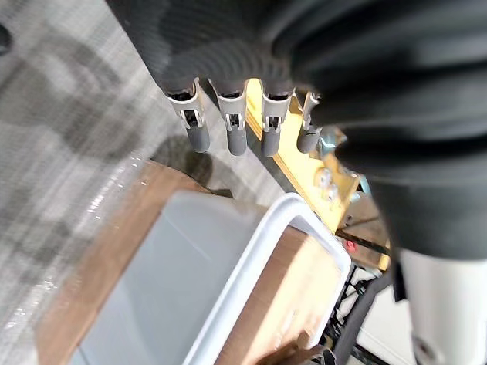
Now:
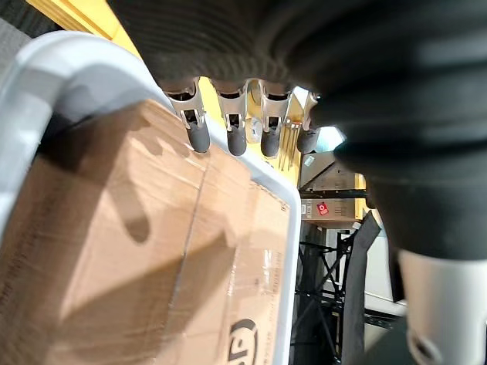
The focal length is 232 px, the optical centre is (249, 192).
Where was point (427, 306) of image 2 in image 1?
on the gripper
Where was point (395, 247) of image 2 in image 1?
on the gripper
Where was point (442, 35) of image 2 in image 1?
on the gripper
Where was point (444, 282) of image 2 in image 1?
on the gripper
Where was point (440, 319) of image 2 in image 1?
on the gripper
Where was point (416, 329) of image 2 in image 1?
on the gripper
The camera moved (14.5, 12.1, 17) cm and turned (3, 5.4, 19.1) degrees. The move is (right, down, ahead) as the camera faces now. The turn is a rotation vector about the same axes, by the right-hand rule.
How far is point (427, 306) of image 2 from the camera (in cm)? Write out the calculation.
In image 1: it moves with the camera, so can't triangulate
Depth: about 7.1 cm
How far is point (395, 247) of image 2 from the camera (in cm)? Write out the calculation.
In image 1: it moves with the camera, so can't triangulate
Depth: about 7.5 cm
